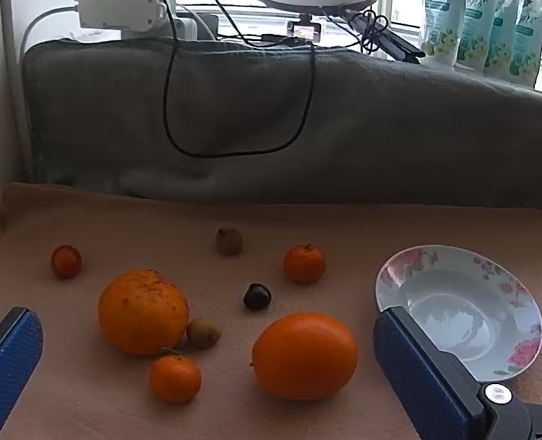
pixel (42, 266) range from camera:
0.36 m.
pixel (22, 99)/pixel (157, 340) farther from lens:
Pixel (22, 99).
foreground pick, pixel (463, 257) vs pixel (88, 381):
Pixel (88, 381).
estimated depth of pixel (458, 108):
0.43 m.
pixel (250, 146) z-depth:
0.43 m.
